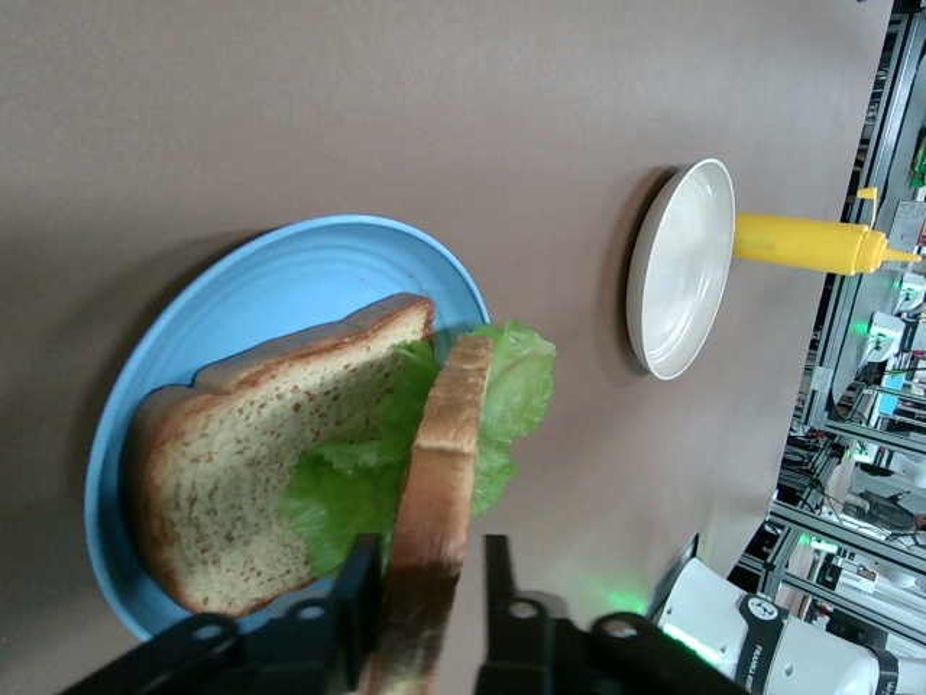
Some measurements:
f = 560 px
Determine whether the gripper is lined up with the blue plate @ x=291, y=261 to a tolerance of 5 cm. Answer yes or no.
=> no
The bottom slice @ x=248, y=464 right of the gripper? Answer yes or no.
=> no
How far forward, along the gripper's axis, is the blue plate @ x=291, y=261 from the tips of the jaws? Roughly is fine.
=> 7 cm
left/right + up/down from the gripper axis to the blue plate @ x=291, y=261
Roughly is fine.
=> 6 cm to the left and 9 cm up
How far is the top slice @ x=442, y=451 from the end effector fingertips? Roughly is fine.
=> 3 cm
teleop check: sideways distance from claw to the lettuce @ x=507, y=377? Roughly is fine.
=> 3 cm to the right
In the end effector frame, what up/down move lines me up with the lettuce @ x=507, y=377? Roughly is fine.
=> 4 cm up
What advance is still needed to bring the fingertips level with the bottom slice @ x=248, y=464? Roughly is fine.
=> 6 cm
